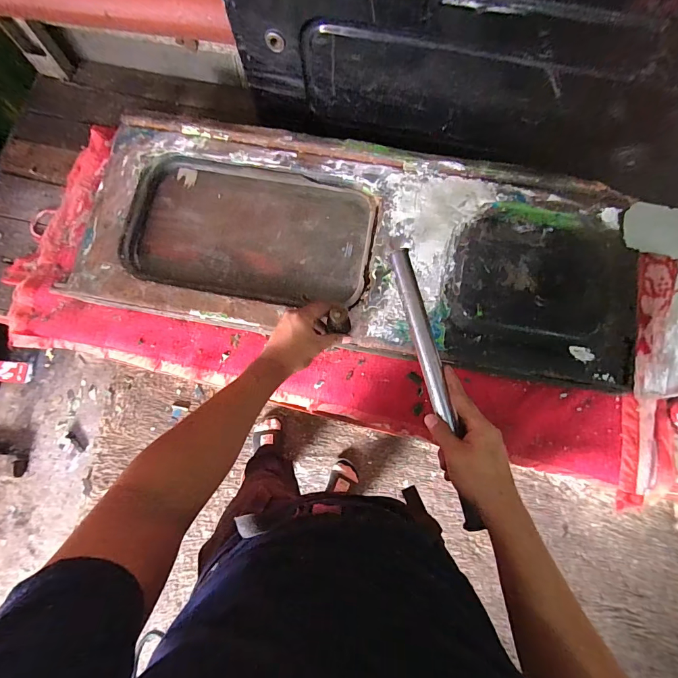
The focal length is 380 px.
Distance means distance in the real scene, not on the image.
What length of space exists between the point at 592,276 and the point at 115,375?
145.8cm

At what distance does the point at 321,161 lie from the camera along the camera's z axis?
71.9cm

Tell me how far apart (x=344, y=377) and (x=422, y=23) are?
560mm

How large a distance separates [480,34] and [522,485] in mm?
1283

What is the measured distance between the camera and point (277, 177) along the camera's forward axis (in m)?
0.727

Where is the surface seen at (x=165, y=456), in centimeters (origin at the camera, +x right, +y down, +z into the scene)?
(-17.2, 11.7, 37.4)

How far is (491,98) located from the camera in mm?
643

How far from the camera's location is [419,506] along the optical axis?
22.49 inches

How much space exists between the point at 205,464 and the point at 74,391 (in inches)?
53.23

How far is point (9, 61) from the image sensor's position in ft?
3.188

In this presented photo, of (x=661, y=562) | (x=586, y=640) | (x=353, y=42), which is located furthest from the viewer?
(x=661, y=562)

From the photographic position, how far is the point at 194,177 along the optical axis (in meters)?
0.734

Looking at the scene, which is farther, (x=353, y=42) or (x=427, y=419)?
(x=353, y=42)

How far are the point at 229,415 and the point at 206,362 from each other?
298 mm

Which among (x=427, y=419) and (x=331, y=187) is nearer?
(x=427, y=419)

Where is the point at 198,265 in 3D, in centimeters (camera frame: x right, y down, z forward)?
(-26.1, -13.6, 70.1)

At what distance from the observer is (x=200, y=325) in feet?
2.369

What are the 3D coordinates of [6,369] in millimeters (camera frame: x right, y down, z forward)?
(-1270, 115, 1438)

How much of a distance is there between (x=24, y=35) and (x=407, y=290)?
99.3 centimetres

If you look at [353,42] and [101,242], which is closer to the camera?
[353,42]

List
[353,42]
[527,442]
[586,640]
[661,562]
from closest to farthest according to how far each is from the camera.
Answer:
[586,640] → [353,42] → [527,442] → [661,562]

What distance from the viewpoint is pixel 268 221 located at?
2.370ft

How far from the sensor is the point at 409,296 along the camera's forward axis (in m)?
0.460
